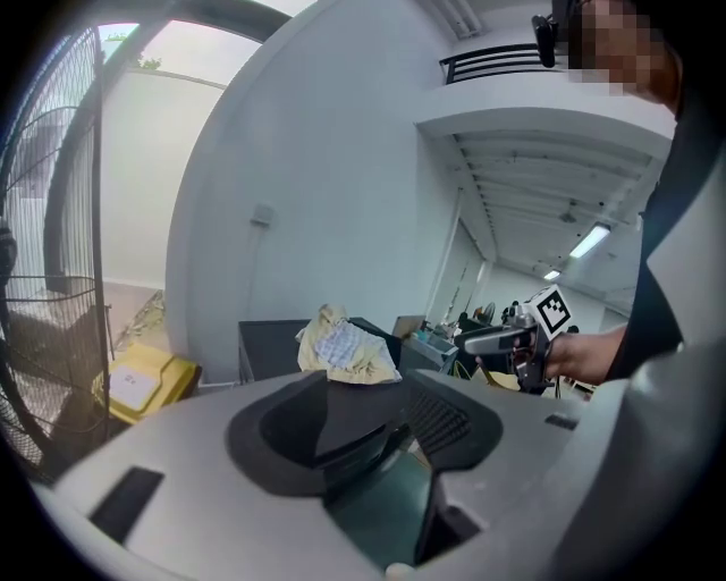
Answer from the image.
(1) Where in the image can you see any machine? Answer 'absent' if you can't see it.
Solution: [266, 347]
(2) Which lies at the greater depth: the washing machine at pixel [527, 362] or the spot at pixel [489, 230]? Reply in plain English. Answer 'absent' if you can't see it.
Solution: absent
(3) Work out how far the spot at pixel [440, 305] is from the camera's viewpoint. I need it in metres. Reply in plain English.
Solution: Depth: 3.03 meters.
